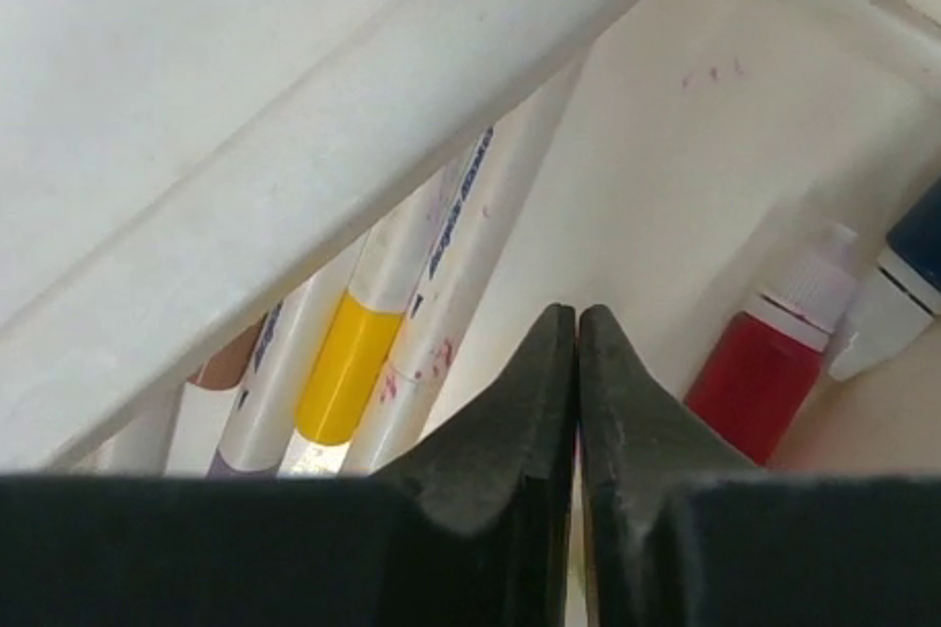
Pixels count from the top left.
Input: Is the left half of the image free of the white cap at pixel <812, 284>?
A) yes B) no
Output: A
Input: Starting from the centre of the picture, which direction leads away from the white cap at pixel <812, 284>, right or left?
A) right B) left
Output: B
